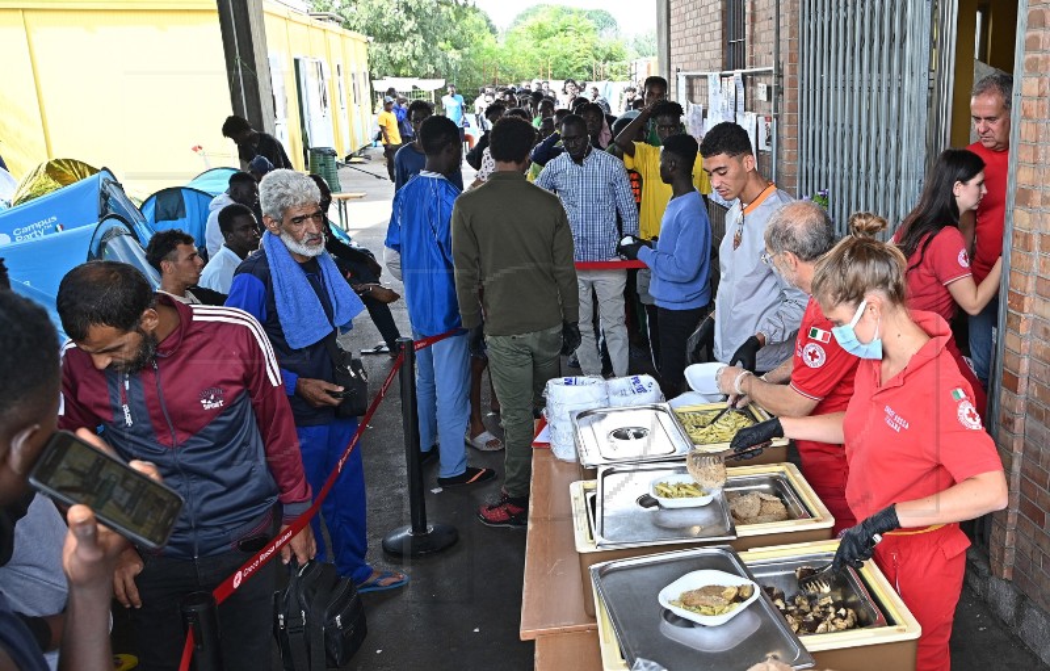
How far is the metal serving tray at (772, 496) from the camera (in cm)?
287.3
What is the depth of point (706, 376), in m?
3.662
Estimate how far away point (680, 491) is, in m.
2.666
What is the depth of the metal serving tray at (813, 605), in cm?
227.6
